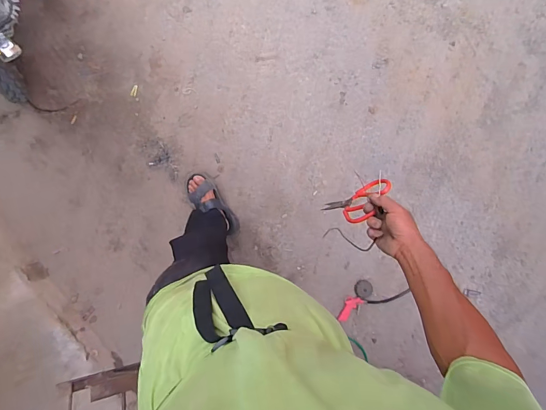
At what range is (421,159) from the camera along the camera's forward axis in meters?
1.550

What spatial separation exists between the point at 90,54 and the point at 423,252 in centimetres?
140.2

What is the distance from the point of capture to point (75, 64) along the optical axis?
53.17 inches

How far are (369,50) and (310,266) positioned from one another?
0.955 meters

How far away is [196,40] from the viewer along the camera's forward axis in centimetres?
139.8

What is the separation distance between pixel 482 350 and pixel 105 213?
1333mm

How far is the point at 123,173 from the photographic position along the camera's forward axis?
1.393 meters

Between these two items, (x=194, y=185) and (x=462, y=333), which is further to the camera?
(x=194, y=185)

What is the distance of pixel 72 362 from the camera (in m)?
1.394

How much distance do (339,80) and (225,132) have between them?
53.2 centimetres

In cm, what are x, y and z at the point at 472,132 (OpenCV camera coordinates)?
(90.3, -33.0, 160.5)

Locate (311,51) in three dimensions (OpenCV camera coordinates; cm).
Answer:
(16.1, -64.6, 146.5)

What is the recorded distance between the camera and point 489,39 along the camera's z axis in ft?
5.112

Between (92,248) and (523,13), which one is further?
(523,13)

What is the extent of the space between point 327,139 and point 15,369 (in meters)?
1.534

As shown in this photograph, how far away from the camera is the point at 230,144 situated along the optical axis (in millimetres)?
1433

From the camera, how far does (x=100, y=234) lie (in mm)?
1393

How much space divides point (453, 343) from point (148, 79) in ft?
4.435

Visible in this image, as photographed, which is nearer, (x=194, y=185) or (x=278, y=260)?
(x=194, y=185)

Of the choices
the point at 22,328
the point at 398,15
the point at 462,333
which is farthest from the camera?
the point at 398,15

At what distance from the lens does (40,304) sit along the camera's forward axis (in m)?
1.367

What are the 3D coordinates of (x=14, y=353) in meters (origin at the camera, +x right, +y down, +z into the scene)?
(-0.994, 0.570, 1.331)

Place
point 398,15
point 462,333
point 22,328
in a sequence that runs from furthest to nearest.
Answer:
point 398,15
point 22,328
point 462,333
